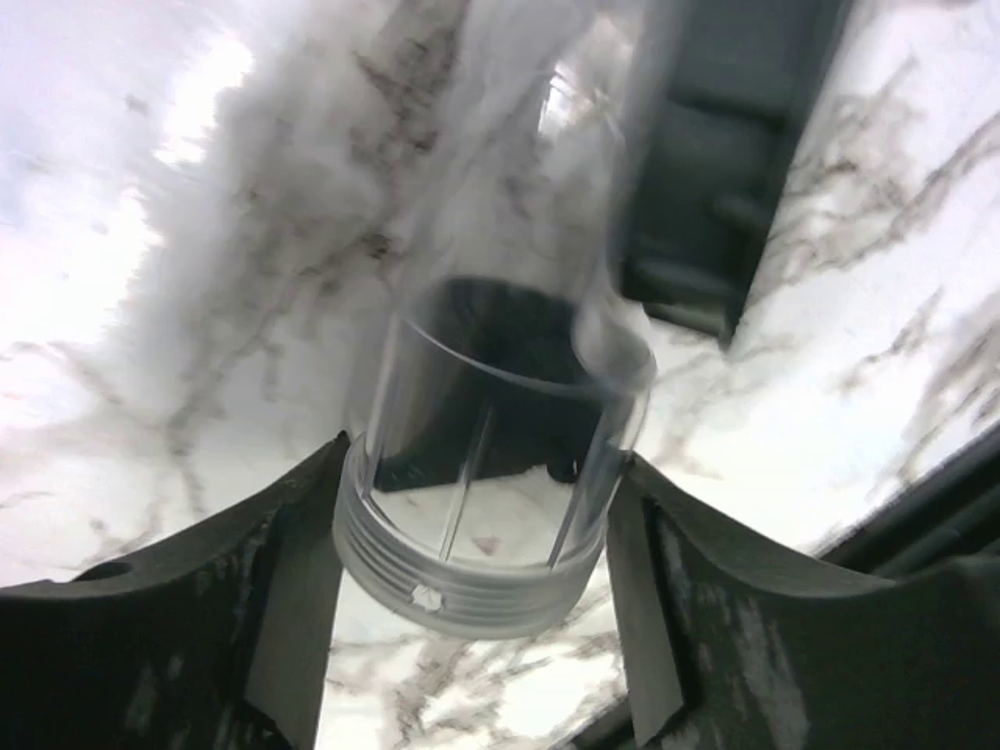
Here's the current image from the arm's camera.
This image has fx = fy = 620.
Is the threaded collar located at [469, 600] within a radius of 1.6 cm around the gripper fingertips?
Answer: No
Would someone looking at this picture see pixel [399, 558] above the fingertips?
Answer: No
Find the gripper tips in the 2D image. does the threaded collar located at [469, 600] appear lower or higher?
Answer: Lower
